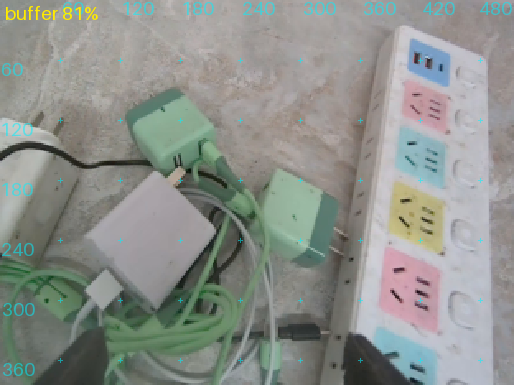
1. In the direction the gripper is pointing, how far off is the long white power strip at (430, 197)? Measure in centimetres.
11.7 cm
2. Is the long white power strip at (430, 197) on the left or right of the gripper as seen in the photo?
Right
